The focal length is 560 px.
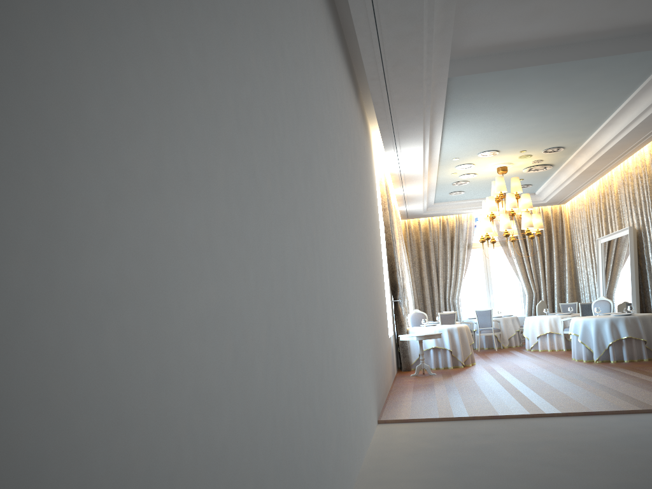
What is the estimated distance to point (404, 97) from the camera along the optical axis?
756 centimetres

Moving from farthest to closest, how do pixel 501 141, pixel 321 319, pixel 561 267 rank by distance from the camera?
pixel 561 267 → pixel 501 141 → pixel 321 319

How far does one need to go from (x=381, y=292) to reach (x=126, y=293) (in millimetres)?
7916

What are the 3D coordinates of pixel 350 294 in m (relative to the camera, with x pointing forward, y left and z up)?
(5.10, -0.22, -0.45)

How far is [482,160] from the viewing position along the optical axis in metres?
12.3

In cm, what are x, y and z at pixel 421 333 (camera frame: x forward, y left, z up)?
(1077, -182, -171)

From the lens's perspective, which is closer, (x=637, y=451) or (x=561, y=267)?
(x=637, y=451)

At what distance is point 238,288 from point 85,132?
0.95m

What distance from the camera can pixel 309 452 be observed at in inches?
113

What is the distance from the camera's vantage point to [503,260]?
78.5 ft

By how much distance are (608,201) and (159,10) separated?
555 inches

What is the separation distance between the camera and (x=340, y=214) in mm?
4897

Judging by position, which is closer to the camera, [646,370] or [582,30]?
[582,30]

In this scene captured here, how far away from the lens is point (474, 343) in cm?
1579

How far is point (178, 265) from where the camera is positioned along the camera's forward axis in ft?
4.93

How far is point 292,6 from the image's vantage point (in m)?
3.52

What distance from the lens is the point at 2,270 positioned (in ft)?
2.84

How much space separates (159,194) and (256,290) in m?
0.84

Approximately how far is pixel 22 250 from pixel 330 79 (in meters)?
4.47

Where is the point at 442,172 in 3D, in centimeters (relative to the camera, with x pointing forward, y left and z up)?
(1310, -271, 166)

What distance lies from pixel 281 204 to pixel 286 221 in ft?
0.34

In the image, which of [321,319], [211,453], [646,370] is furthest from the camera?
[646,370]
